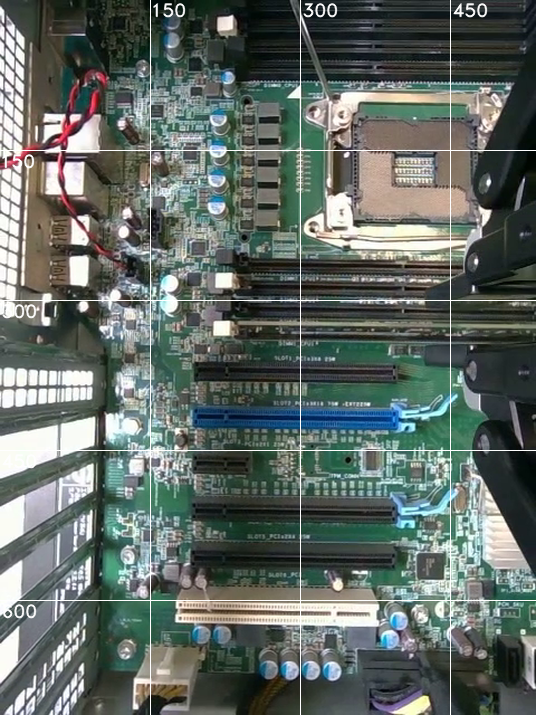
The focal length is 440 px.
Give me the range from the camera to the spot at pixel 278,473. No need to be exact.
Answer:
20 cm
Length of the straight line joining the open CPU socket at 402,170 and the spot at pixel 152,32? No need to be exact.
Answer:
14 cm
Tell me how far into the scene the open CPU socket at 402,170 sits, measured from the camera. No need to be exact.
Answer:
21 cm
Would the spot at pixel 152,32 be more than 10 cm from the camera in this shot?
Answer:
yes
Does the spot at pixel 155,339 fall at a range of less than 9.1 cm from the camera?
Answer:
no
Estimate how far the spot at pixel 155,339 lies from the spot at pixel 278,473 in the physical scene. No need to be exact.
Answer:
8 cm
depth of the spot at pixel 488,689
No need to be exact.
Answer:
18 cm
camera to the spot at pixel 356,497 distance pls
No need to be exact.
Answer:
20 cm
